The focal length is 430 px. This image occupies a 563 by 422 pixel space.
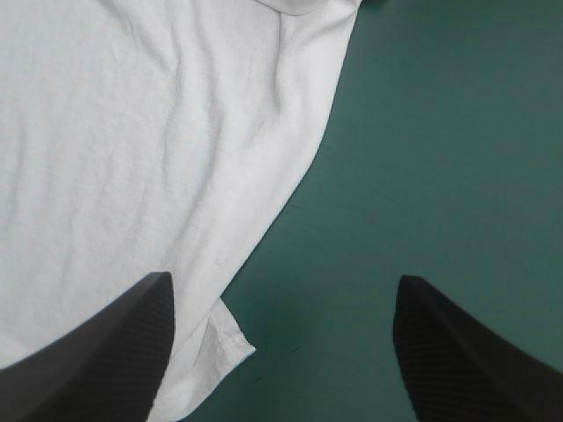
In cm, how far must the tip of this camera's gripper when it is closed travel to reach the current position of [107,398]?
5.4

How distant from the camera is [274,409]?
0.993 ft

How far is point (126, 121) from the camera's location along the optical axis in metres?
0.341

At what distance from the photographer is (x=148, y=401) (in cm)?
10.4

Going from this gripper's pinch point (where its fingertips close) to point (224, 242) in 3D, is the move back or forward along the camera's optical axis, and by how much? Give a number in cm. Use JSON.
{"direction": "forward", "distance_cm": 19.3}

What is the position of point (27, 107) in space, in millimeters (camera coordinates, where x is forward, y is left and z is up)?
(338, 195, 64)

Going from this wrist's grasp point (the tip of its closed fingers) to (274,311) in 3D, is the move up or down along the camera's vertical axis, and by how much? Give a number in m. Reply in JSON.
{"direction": "down", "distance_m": 0.056}

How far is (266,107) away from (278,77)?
0.99 inches

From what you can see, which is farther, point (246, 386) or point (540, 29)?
point (540, 29)

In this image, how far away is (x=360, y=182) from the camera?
342 millimetres

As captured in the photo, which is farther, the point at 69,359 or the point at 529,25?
the point at 529,25

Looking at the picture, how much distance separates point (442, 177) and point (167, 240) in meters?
0.218

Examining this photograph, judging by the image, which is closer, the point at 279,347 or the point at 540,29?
the point at 279,347

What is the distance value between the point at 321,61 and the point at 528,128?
0.178m

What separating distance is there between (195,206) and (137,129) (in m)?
0.078

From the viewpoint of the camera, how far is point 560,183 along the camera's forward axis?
348mm

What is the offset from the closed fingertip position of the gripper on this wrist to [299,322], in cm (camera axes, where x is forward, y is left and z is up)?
(19.4, -1.3, -6.4)

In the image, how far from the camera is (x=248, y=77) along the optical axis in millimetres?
353

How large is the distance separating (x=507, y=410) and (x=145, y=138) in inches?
12.39

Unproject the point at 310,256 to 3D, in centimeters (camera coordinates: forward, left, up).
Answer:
(32.7, -2.2, -5.0)

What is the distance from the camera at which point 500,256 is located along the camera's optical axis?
333mm

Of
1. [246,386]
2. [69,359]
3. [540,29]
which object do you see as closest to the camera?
[69,359]

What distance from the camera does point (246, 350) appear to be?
0.307 meters

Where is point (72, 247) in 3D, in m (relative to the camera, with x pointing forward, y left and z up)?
(0.314, 0.149, -0.041)

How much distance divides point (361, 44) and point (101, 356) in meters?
0.344

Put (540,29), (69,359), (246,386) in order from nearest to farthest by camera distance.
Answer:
(69,359) → (246,386) → (540,29)

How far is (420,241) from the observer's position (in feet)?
1.094
